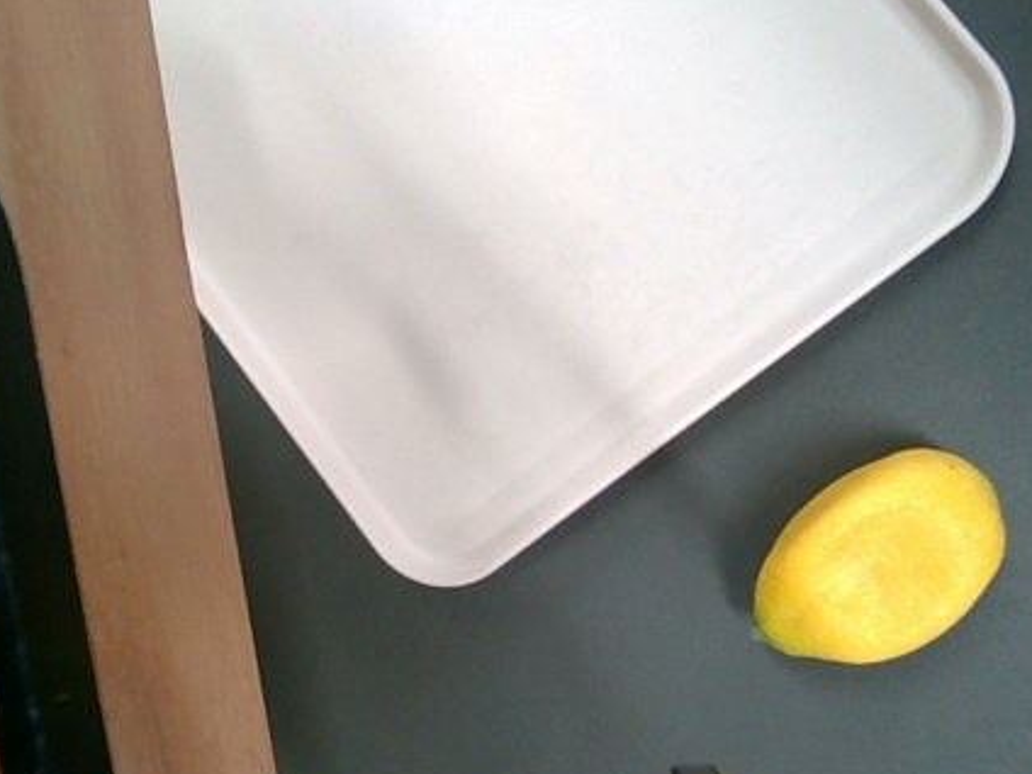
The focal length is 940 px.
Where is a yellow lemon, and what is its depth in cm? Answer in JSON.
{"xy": [889, 556], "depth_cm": 29.1}
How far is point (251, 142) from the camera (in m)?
0.38
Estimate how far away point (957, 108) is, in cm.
29.9
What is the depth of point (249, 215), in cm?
38.1
